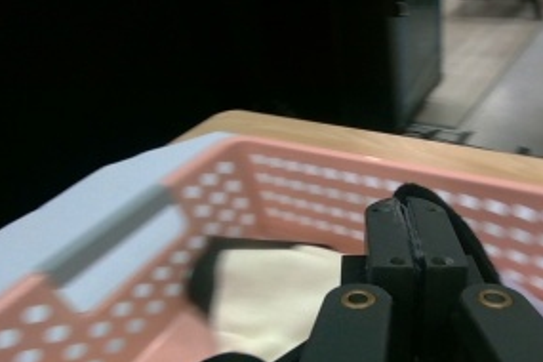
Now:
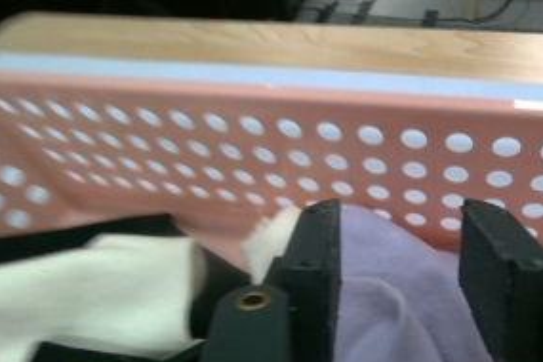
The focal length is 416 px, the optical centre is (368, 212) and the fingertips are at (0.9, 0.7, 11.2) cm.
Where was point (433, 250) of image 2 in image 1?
[541, 300]
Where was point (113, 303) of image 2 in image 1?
[301, 287]
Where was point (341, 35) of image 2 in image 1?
[460, 151]
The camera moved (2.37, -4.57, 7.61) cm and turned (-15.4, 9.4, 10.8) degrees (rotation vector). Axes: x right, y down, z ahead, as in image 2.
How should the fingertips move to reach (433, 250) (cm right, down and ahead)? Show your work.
Match in image 1: (541, 300)
Lens distortion: small
With the camera's turn undone = (541, 300) rotated by (15.4, -9.4, -10.8) degrees = (466, 160)
Shift in y = 160 - 250 = -90 px
Pixels from centre = 160 - 212 = -52 px
Depth = (focal length * move down - pixels from centre * move ahead) / shift = (416 * (-4.57) - (-52) * 7.61) / (-90) = (-1901.12 - (-395.72)) / (-90) = -1505.4 / (-90) = 16.7 cm
Right of the camera = (x - centre x) * depth / focal length = (433 - 368) * 16.7 / 416 = 2.6 cm
Down from the camera = (y - centre y) * depth / focal length = (250 - 212) * 16.7 / 416 = 1.5 cm
From the fingertips = (right, down, depth) - fingertips = (2.6, 1.5, 16.7) - (0.9, 0.7, 11.2) = (1.7, 0.8, 5.5) cm
Between the fingers? no
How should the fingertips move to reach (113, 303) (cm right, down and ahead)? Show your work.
Match in image 1: (301, 287)
Lens distortion: small
With the camera's turn undone = (301, 287) rotated by (15.4, -9.4, -10.8) degrees = (235, 193)
Shift in x = 235 - 113 = 122 px
Pixels from centre = 235 - 368 = -133 px
Depth = (focal length * move right - pixels from centre * move ahead) / shift = (416 * 2.37 - (-133) * 7.61) / 122 = (985.92 - (-1012.13)) / 122 = 1998.05 / 122 = 16.4 cm
Right of the camera = (x - centre x) * depth / focal length = (113 - 368) * 16.4 / 416 = -10.1 cm
Down from the camera = (y - centre y) * depth / focal length = (303 - 212) * 16.4 / 416 = 3.6 cm
From the fingertips = (right, down, depth) - fingertips = (-10.1, 3.6, 16.4) - (0.9, 0.7, 11.2) = (-11.0, 2.9, 5.2) cm
Between the fingers? no
